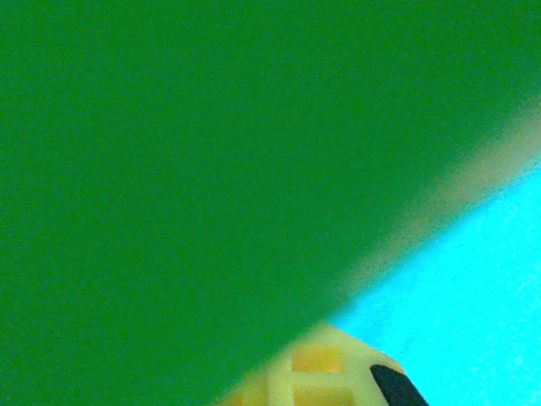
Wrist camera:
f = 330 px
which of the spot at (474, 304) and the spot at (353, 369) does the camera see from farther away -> Farther: the spot at (474, 304)
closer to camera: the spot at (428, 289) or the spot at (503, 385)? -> The spot at (428, 289) is closest.
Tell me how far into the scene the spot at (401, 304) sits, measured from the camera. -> Roughly 0.129 m from the viewpoint.
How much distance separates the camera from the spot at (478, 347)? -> It's roughly 0.143 m from the lens.
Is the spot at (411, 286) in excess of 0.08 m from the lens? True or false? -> true
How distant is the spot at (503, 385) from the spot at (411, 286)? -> They're about 0.080 m apart.
